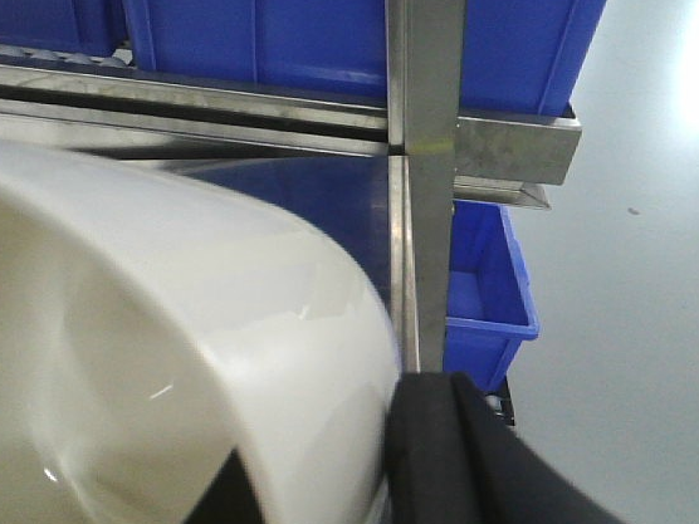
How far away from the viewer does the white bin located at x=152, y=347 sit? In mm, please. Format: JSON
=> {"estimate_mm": 168}
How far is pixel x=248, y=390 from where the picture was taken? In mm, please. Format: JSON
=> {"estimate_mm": 76}
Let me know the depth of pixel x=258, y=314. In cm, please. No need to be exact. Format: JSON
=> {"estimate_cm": 9}
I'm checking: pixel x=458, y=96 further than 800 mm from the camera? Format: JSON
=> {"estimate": false}
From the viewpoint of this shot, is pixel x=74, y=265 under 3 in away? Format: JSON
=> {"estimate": false}
